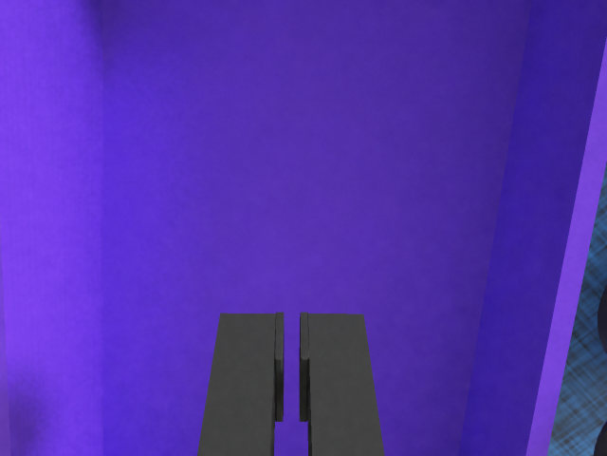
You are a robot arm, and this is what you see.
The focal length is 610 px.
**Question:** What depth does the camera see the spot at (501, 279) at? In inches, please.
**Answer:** roughly 8.9 in

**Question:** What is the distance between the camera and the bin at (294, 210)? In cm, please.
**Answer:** roughly 24.7 cm

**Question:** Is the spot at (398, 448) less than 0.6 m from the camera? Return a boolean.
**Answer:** true

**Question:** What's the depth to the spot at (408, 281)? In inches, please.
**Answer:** roughly 9.9 in

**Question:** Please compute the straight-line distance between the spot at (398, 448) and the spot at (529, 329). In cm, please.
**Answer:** roughly 10.7 cm

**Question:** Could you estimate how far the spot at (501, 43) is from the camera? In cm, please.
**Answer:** roughly 22.6 cm

